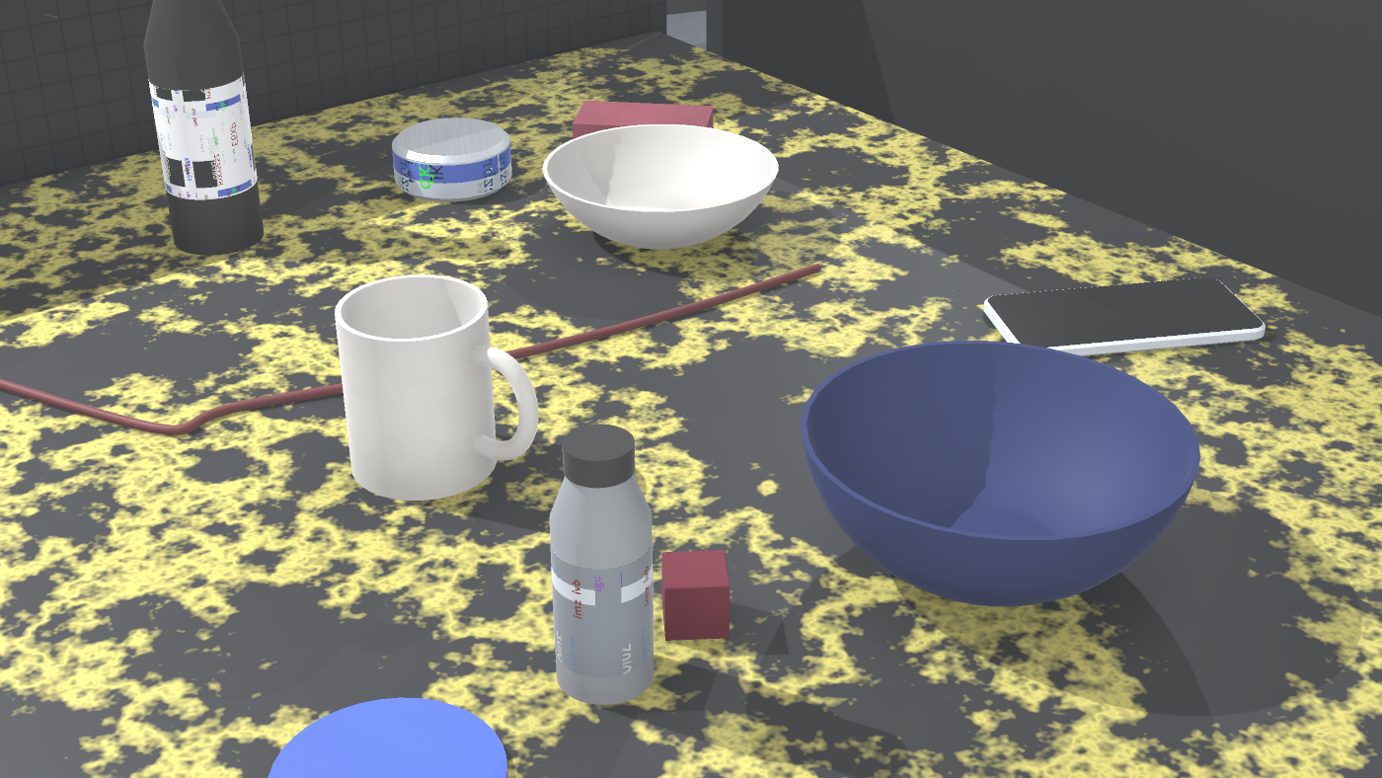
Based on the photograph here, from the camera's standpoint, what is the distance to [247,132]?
117.0cm

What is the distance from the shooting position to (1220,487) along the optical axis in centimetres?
92.9

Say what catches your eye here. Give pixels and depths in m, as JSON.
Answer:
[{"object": "bowl", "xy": [997, 467], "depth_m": 0.918}]

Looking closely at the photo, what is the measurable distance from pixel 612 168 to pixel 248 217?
0.836 feet

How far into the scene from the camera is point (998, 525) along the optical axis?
2.918 ft

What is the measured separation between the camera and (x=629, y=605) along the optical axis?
75.1 centimetres

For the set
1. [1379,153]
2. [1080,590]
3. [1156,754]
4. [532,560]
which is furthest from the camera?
[1379,153]

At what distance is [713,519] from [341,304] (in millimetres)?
220

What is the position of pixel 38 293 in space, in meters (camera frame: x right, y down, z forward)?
(-0.417, -0.061, 1.134)

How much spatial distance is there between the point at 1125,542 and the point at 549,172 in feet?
1.821

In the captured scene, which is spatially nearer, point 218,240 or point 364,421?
point 364,421

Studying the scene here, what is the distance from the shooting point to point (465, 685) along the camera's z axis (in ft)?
2.573

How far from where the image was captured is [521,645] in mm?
810

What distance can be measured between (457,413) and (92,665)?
21.5cm

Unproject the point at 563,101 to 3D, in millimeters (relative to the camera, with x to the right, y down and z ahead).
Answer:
(-105, -235, 1450)

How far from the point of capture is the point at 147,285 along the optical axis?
114.4cm

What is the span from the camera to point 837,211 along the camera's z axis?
1.249m

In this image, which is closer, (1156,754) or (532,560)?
(1156,754)
